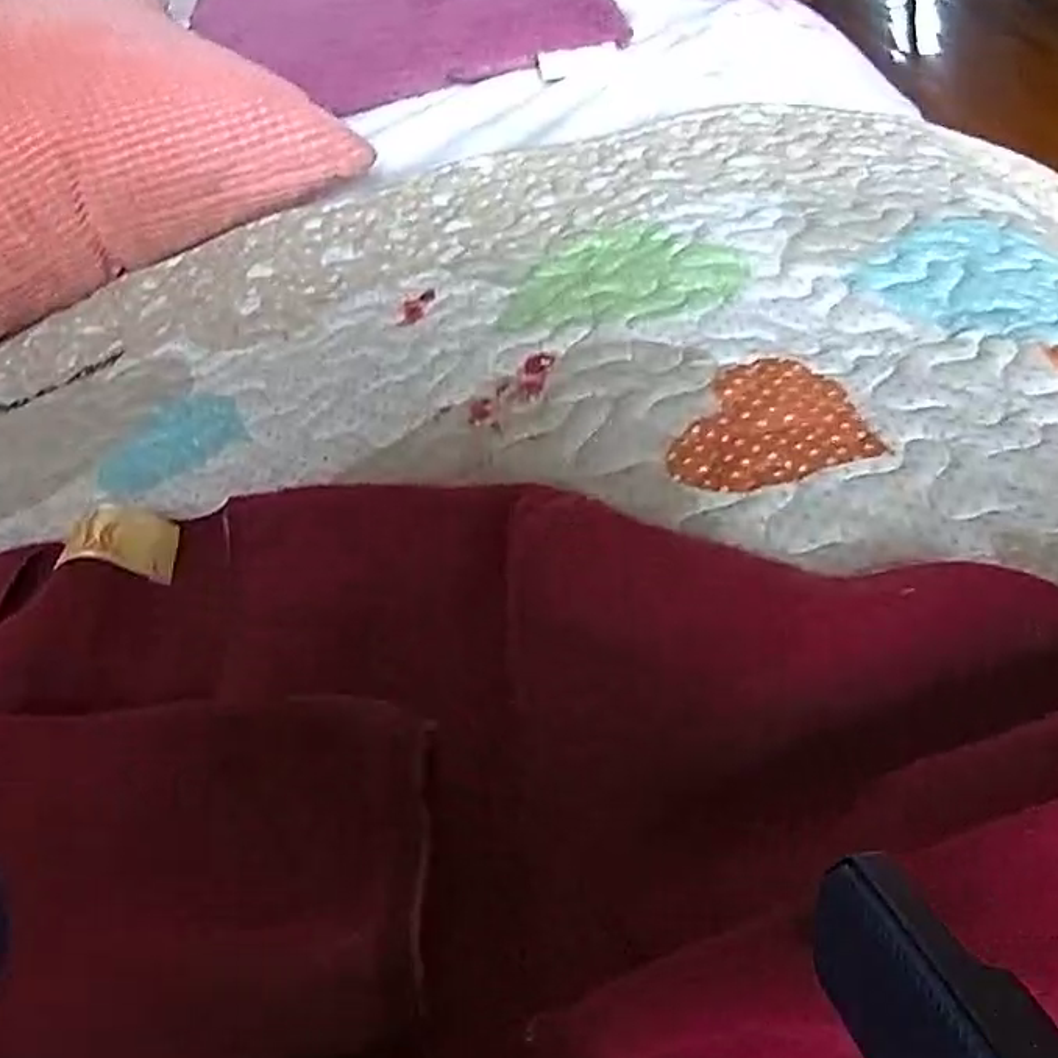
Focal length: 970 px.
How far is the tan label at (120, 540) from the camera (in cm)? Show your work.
Real span ≈ 3.3 cm
Endpoints: (71, 531), (177, 552)
Span in the image = sqrt((177 - 71)^2 + (552 - 531)^2) = 108 px
Distance = focal length * real span / span in the image = 970 * 3.3 / 108 = 29.6 cm
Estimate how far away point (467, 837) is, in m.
0.183
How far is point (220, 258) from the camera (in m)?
0.459
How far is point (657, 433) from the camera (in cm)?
27.6
